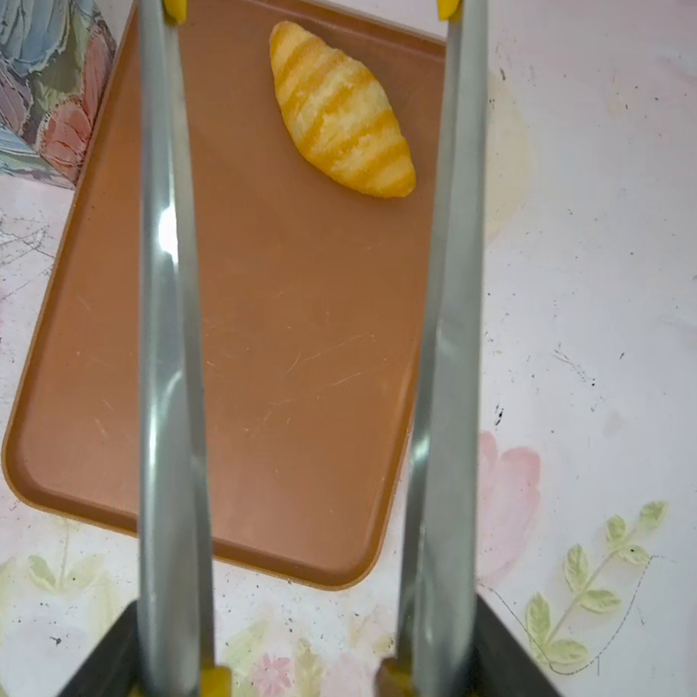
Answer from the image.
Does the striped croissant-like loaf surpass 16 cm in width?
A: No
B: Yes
A
